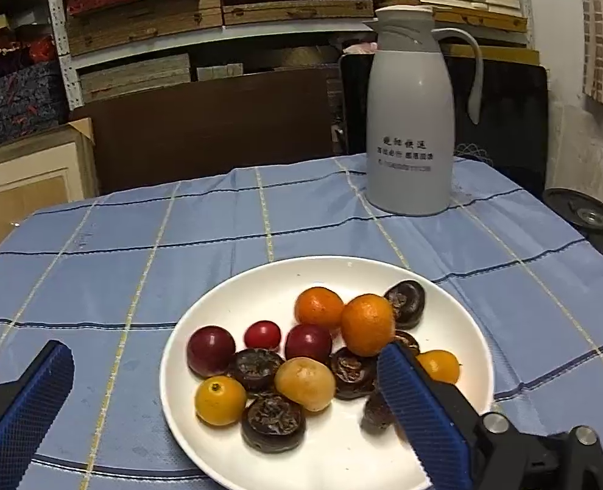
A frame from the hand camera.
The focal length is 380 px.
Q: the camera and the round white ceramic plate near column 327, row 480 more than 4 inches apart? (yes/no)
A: yes
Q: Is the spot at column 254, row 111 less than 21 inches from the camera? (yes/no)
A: no
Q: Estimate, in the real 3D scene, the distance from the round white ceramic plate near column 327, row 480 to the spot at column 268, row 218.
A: Looks like 15.5 inches.
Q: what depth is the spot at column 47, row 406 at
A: Approximately 3.1 inches.
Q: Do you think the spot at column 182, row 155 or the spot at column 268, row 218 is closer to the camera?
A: The spot at column 268, row 218 is closer.
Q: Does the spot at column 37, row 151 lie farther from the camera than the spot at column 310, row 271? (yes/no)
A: yes
